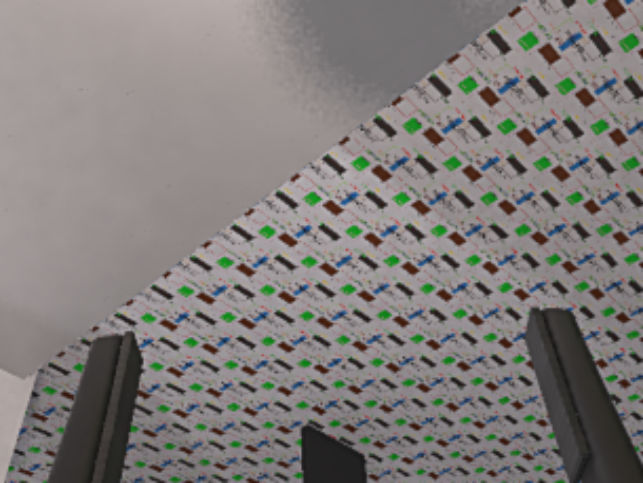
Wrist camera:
Operator: camera to the surface at (13,397) distance pls
A rough figure will do. Answer in a sentence.
Robot: I'd estimate 75 centimetres.
Operator: Find the depth of the surface at (258,273). A rough figure will do. Tell me briefly.
Robot: Approximately 197 centimetres.
Operator: Depth estimate for the surface at (294,117), please. A rough figure will do. Tell me briefly.
Robot: 55 centimetres.
